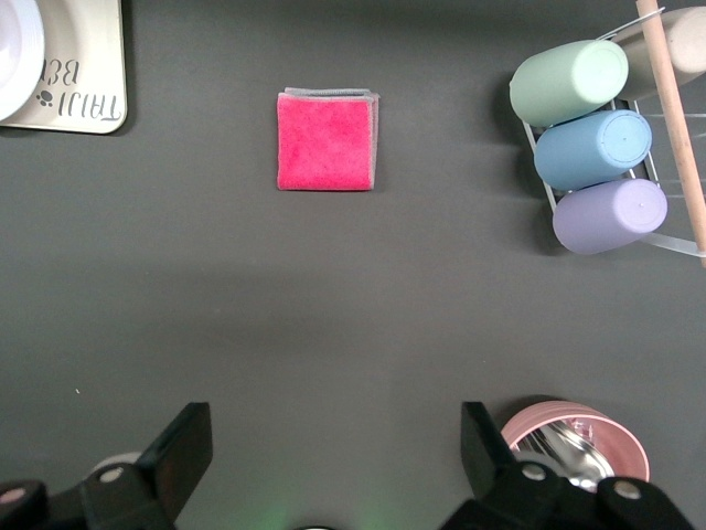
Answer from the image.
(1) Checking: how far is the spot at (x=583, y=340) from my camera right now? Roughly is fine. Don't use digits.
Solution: Sixty centimetres
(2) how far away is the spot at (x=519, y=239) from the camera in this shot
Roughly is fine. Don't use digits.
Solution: Fifty-seven centimetres
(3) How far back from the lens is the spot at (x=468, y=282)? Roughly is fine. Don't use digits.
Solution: Fifty-eight centimetres
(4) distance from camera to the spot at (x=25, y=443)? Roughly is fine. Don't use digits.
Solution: Sixty-five centimetres
